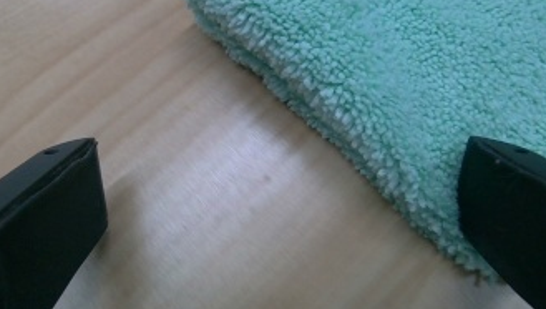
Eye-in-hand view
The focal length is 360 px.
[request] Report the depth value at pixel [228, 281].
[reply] Maybe 9.4 cm.
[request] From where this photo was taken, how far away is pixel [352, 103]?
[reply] 8.9 cm, roughly.
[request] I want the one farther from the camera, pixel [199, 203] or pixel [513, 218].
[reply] Pixel [199, 203], it's more distant.
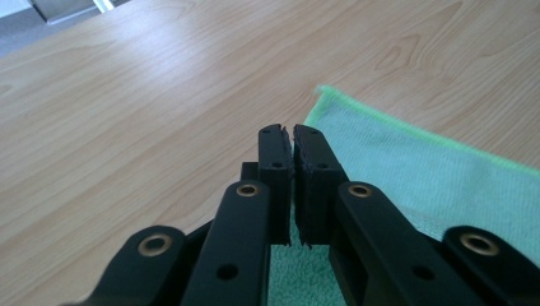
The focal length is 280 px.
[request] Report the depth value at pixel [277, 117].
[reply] Maybe 19.5 cm.
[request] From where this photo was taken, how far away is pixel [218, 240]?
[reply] 5.9 cm, roughly.
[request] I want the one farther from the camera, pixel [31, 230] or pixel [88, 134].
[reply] Pixel [88, 134], it's more distant.
